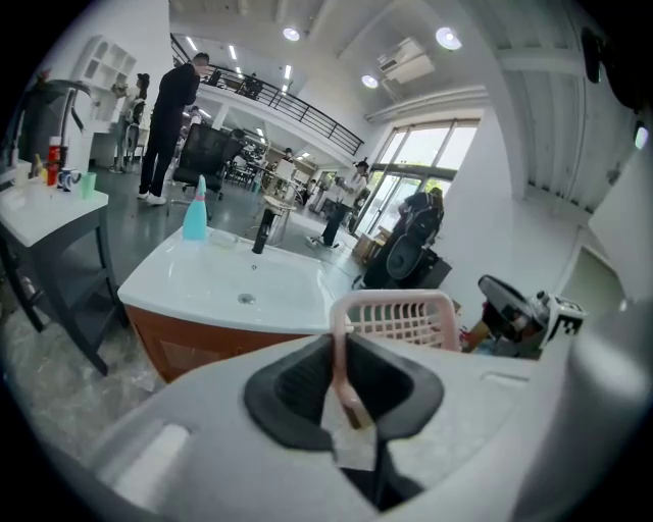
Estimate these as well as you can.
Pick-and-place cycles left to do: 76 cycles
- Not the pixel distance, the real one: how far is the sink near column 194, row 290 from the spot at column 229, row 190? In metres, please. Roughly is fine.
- 3.5 m
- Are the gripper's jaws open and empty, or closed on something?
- The jaws are closed around the handle of a pink slotted object.
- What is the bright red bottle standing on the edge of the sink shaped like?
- The bottle on the edge of the sink is not red but light blue-green, and it tapers towards the top.
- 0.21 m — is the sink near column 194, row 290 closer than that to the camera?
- nope
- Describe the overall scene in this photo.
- This is a wide, fisheye view of a bright, high-ceilinged indoor space with a railed upper level and large windows. A sink with a bottle on it stands in front of the camera, with a small table to the left. Several people are standing or walking in the background.
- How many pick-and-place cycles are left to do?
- 76 cycles
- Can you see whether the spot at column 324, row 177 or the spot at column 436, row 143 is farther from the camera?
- the spot at column 324, row 177
